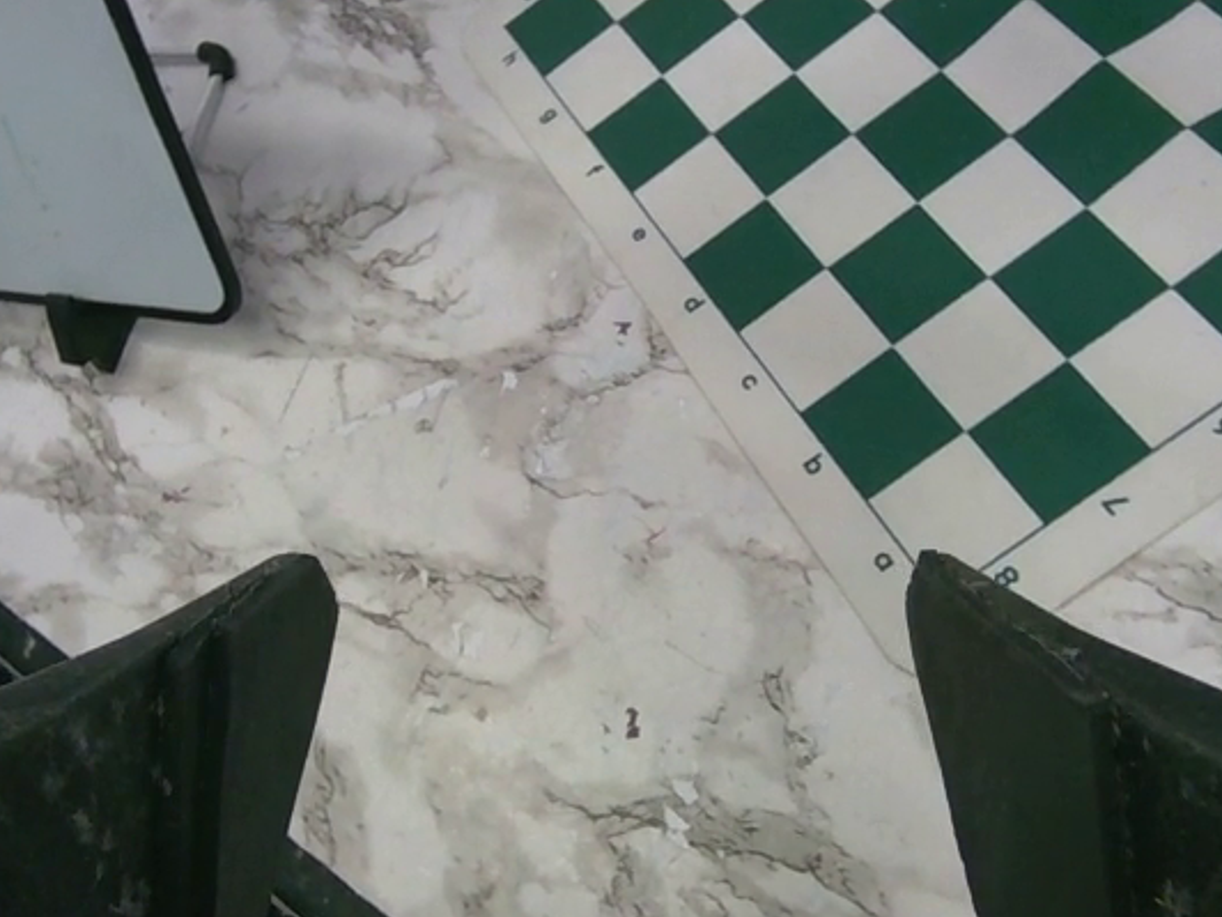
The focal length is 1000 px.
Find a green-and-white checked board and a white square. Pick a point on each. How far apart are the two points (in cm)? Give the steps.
Green-and-white checked board: pixel (1048, 173), depth ≈ 32.1 cm
White square: pixel (1184, 203), depth ≈ 30.3 cm
Difference across the image ≈ 3.7 cm
Depth difference = 32.1 - 30.3 = 1.8 cm
Distance = √(difference across the image² + depth difference²) = √(3.7² + 1.8²) = 4.1 cm
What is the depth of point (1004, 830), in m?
0.11
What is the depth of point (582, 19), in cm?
40.9
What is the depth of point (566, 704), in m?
0.32
